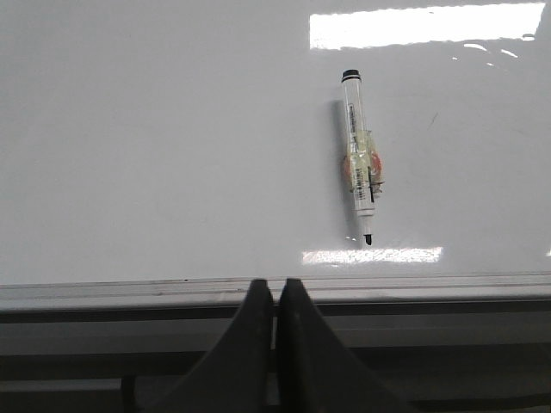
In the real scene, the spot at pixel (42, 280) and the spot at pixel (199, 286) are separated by 11.6 cm, point to point.
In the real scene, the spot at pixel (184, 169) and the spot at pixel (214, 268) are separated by 8.3 cm, point to point.
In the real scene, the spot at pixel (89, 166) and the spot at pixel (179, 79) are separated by 10.2 cm, point to point.
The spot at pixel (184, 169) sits 34.1 cm from the camera.
